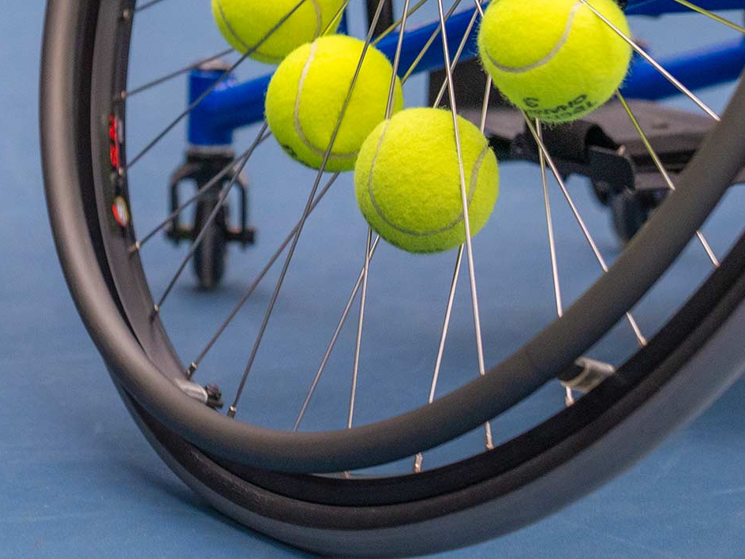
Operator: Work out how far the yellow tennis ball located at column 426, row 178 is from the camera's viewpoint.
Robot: ~1.29 m
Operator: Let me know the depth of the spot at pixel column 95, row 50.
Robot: ~1.47 m
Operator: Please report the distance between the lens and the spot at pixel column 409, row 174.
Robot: ~1.29 m
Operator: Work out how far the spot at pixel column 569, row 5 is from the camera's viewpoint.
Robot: ~1.23 m
